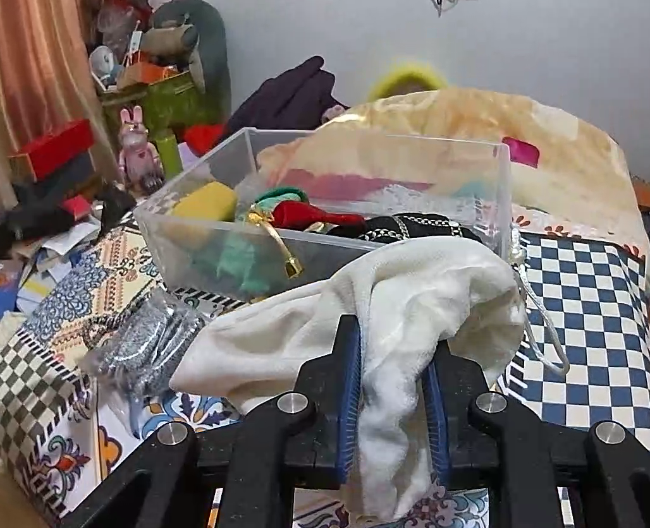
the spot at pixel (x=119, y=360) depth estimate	22.7 cm
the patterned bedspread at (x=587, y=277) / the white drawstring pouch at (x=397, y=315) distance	23.4 cm
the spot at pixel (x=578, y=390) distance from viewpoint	18.8 cm
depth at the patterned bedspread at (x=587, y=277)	25.4 cm
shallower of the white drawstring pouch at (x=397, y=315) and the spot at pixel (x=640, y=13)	the white drawstring pouch at (x=397, y=315)
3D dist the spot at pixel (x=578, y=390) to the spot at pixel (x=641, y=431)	5.0 cm
